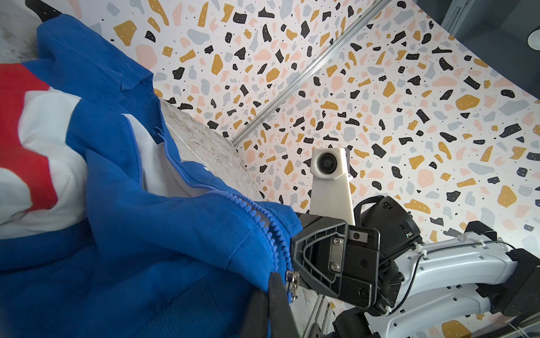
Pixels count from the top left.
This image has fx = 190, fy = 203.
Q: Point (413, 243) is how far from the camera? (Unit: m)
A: Approximately 0.232m.
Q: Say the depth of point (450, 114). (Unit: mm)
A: It's roughly 688mm from the lens.
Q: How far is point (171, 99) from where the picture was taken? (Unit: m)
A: Point (171, 99) sits about 0.639m away.
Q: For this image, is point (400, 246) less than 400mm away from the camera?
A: Yes.
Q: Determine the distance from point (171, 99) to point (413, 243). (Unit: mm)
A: Roughly 723mm in a straight line.
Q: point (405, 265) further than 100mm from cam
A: Yes.
